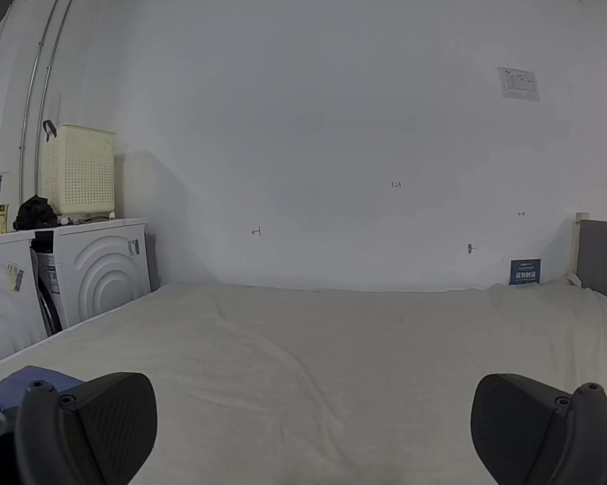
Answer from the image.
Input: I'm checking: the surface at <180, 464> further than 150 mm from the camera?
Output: yes
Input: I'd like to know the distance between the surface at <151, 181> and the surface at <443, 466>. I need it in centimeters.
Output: 171 cm
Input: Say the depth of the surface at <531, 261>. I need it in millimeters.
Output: 1053 mm
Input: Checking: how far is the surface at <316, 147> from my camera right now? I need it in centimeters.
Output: 122 cm
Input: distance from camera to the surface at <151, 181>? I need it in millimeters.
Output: 1445 mm
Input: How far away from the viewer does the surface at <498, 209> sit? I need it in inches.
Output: 42 in
